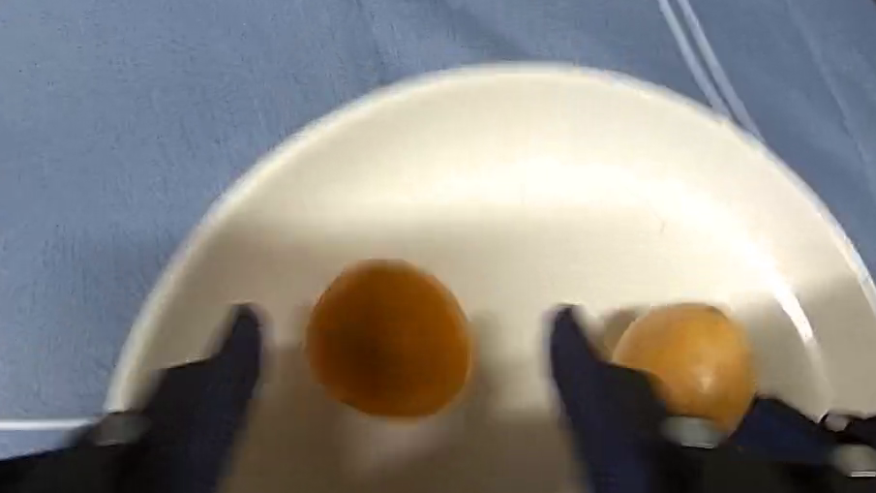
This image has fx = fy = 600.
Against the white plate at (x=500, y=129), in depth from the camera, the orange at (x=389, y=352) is closer.
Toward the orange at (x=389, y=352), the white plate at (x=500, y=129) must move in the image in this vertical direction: down.
